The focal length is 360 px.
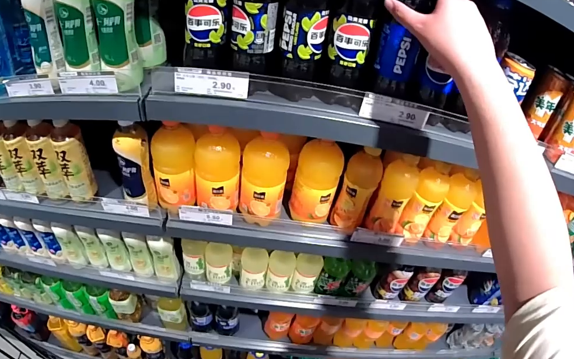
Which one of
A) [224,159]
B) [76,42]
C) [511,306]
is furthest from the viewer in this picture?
[224,159]

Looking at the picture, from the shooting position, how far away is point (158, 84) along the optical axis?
50.1 cm

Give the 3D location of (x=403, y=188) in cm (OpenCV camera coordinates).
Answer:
(20.6, 1.2, 61.3)

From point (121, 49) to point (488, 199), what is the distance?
1.610ft

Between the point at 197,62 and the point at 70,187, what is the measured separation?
0.365 m

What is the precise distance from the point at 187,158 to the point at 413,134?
0.373 m

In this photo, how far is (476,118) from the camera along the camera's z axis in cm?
33.1

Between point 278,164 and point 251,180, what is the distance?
5.5 cm

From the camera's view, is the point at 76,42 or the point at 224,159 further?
the point at 224,159

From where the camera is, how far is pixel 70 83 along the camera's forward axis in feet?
1.478

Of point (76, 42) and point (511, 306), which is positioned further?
point (76, 42)

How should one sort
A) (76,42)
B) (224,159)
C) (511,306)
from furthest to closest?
(224,159) > (76,42) > (511,306)

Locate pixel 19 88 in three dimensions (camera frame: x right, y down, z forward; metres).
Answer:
(-0.421, -0.164, 0.445)

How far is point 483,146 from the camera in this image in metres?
0.333

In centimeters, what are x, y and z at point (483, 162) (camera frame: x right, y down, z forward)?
(20.9, -2.3, 34.1)

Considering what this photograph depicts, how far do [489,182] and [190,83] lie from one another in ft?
1.270

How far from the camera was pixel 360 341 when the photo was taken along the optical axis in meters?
1.079

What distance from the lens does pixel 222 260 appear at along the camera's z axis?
31.71 inches

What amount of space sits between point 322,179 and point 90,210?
47.6 cm

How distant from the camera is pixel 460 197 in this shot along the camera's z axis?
2.046 feet

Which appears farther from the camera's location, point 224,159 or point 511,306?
point 224,159

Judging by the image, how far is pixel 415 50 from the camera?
1.454ft

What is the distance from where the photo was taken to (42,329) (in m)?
1.193
